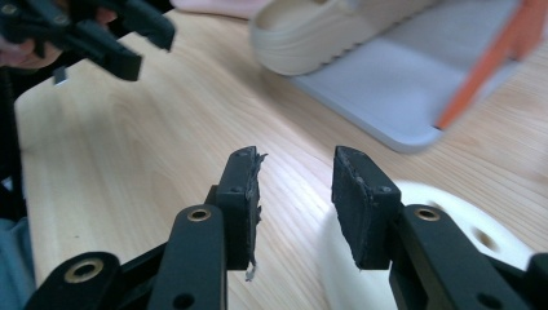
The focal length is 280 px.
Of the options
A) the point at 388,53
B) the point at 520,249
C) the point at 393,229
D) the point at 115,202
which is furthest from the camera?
the point at 388,53

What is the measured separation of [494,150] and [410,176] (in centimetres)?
6.8

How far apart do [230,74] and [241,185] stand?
296 millimetres

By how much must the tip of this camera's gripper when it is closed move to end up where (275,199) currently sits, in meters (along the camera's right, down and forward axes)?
(-0.007, 0.031, 0.121)

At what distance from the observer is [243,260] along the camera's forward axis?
78 millimetres

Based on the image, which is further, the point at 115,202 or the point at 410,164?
the point at 115,202

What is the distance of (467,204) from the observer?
0.643 ft

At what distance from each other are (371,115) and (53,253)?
0.311 metres

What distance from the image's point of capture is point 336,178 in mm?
100

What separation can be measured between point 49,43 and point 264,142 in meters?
0.174

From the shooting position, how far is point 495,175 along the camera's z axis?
8.11 inches

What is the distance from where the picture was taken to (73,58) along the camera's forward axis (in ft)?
1.553

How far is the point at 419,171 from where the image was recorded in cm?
22.1

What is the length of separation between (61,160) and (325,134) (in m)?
0.302

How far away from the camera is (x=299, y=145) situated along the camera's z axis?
0.858 feet

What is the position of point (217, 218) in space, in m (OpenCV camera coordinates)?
(-0.013, 0.016, 0.068)

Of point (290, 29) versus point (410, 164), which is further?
point (290, 29)

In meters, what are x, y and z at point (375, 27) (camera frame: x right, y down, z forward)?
(0.111, -0.138, 0.304)

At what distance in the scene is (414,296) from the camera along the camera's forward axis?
2.49 inches

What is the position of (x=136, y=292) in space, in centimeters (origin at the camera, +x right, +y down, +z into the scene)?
(-3.0, 3.0, 6.0)

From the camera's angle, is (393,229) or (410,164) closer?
(393,229)

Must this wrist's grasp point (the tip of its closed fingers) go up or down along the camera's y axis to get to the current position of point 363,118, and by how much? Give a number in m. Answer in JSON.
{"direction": "up", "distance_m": 0.039}

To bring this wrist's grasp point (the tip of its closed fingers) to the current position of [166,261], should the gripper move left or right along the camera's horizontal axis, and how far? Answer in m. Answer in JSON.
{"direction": "left", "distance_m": 0.030}

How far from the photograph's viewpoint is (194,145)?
0.955ft

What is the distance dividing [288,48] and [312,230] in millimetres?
172

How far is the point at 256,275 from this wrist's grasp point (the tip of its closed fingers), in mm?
122

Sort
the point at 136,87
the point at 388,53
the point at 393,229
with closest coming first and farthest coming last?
the point at 393,229, the point at 388,53, the point at 136,87
